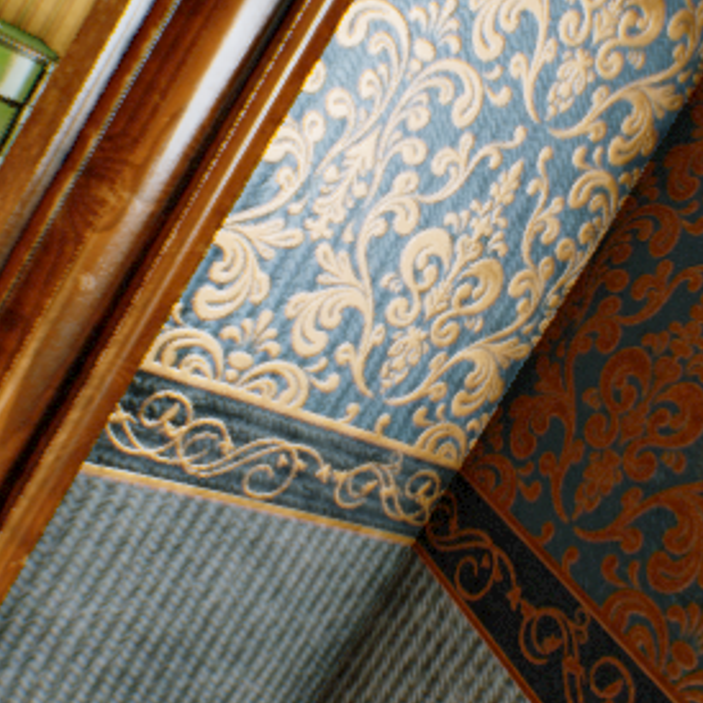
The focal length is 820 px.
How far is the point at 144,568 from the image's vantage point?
1.40 metres

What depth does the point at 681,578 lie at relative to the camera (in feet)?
3.94

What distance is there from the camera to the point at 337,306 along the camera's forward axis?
1.31 metres

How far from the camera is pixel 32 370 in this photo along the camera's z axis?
112 centimetres

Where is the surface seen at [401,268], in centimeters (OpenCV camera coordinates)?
(9, -14, 133)

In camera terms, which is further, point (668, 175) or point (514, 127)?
point (668, 175)

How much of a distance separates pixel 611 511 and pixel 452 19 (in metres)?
0.81

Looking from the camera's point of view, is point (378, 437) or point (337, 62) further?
point (378, 437)

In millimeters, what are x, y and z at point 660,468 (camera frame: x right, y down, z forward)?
(487, 178, 1270)

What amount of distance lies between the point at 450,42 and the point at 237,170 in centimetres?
39

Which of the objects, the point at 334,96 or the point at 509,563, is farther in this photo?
the point at 509,563

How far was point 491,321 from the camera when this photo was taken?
1466 mm

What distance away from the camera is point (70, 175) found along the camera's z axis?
3.47ft

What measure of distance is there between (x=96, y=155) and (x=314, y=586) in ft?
2.95

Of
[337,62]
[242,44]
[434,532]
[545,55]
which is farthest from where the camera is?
[434,532]

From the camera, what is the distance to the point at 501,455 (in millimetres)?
1532

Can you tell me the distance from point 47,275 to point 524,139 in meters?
0.75

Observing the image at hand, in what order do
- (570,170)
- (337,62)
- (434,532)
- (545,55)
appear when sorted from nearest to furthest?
1. (337,62)
2. (545,55)
3. (570,170)
4. (434,532)

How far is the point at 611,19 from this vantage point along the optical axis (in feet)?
4.15

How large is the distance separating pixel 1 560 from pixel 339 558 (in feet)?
1.96

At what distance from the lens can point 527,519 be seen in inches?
56.9

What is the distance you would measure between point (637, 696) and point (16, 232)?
41.9 inches

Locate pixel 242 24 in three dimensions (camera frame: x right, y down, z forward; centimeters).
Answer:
(-13, -41, 100)
